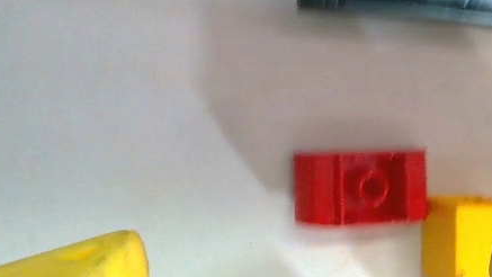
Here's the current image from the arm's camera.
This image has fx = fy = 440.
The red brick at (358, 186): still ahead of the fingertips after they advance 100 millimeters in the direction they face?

no

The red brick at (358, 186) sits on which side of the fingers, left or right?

right

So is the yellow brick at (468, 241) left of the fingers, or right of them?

right

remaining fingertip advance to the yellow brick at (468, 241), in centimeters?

7.3

